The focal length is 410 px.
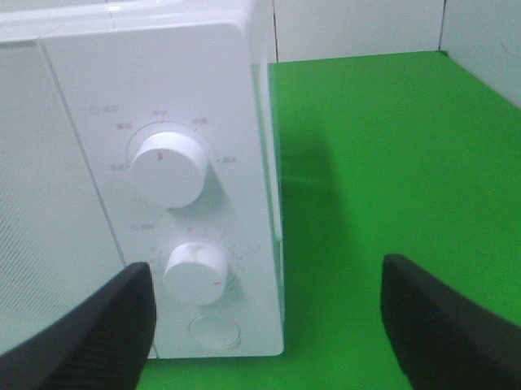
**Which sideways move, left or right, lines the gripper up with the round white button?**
left

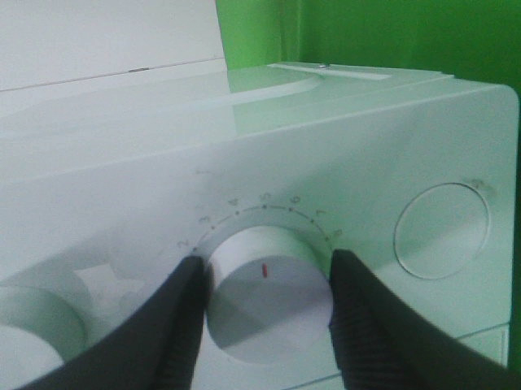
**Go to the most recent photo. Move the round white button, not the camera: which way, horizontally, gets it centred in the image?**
left

